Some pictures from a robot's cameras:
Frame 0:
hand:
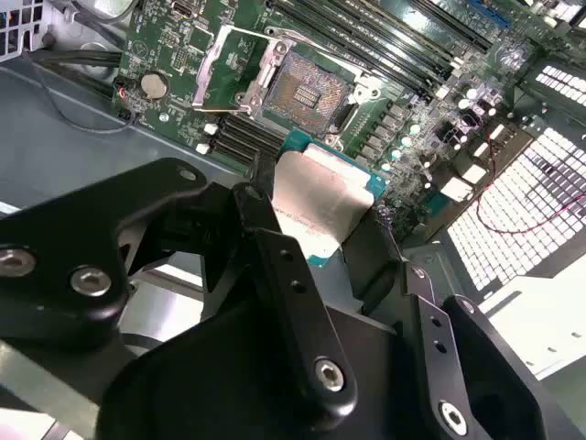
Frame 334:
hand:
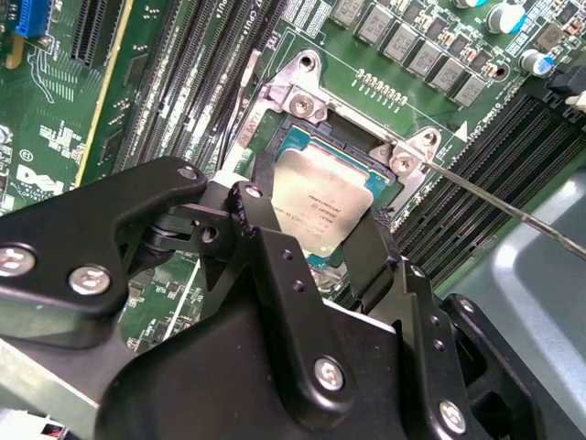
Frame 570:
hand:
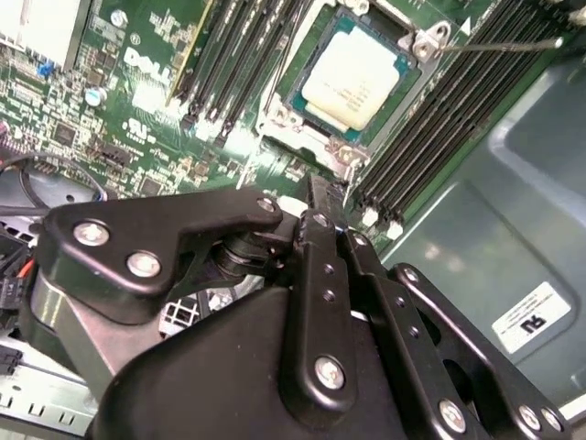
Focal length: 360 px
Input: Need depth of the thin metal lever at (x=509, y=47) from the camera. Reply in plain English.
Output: 14.8 cm, roughly.
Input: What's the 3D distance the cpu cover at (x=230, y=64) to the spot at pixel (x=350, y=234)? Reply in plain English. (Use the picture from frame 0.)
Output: Estimated: 19.9 cm.
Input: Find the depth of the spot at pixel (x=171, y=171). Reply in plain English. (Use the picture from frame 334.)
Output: Maybe 10.0 cm.
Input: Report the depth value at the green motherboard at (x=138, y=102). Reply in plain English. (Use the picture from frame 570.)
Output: Roughly 21.0 cm from the viewpoint.
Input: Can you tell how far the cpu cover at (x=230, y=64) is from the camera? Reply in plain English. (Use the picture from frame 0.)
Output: Depth: 28.4 cm.
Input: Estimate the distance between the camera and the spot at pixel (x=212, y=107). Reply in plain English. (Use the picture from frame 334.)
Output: That's 13.5 cm.
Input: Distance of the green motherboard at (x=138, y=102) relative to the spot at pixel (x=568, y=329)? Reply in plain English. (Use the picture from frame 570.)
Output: Looks like 23.4 cm.
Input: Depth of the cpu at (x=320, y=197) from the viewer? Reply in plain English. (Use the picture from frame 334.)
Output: That's 14.6 cm.
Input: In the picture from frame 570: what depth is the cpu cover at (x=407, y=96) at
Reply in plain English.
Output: It's about 20.8 cm away.
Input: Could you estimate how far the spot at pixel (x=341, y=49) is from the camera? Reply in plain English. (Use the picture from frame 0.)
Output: Approximately 27.3 cm.
